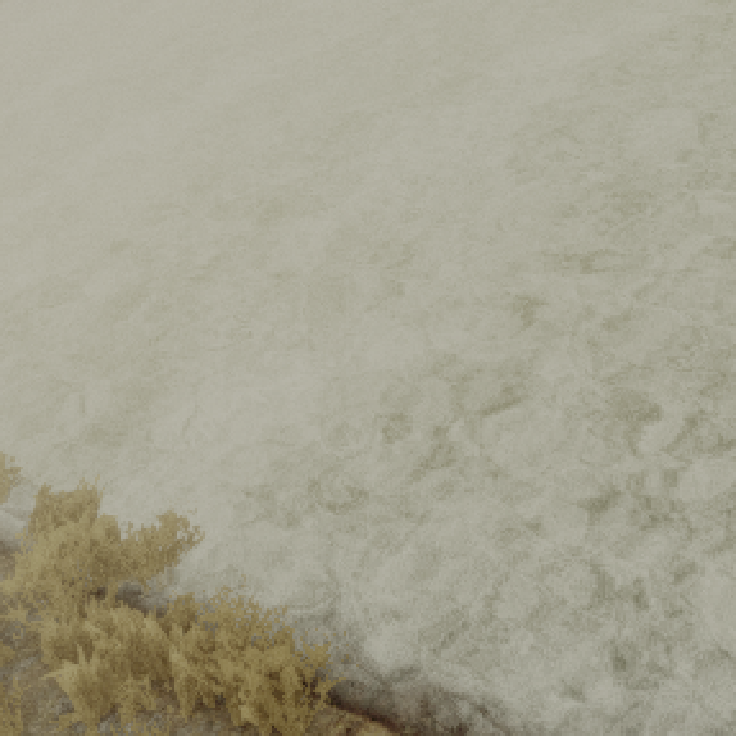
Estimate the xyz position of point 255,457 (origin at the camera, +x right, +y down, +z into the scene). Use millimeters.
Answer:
(-739, 569, 6216)

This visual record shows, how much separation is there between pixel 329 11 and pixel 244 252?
7.09m

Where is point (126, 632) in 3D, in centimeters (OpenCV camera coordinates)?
(-112, 122, 458)

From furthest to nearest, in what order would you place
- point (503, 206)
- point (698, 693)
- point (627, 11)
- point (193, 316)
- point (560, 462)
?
point (627, 11)
point (193, 316)
point (503, 206)
point (560, 462)
point (698, 693)

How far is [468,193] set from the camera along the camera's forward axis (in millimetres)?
7626

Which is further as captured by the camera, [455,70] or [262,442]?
[455,70]

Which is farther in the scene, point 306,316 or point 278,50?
point 278,50

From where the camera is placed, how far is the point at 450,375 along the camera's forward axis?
598 centimetres

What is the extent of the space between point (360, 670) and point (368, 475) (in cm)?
142

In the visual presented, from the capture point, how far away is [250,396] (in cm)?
678

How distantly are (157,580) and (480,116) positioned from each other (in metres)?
5.67

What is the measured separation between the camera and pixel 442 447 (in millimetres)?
5517

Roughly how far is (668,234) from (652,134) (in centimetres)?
156

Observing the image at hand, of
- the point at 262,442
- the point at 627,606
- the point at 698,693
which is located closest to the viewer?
the point at 698,693

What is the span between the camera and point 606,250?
6.23m

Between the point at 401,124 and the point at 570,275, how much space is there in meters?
3.93

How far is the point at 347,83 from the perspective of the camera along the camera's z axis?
1084cm

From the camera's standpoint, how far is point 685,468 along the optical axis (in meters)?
4.61

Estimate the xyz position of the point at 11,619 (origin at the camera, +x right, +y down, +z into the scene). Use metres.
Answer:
(-1.94, 1.33, 5.40)

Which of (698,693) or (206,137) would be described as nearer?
(698,693)

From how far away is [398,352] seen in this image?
640 cm

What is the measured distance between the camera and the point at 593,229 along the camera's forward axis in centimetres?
647

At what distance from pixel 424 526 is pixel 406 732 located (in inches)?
51.2
